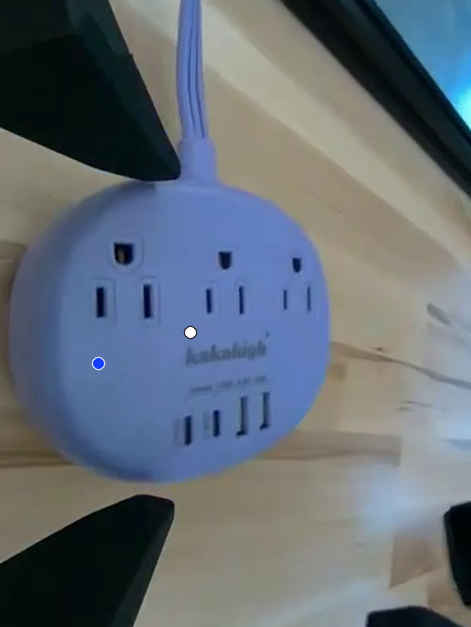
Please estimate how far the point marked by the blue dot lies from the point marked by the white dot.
2.6 cm
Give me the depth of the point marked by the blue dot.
10.0 cm
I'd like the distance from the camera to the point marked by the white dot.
11.5 cm
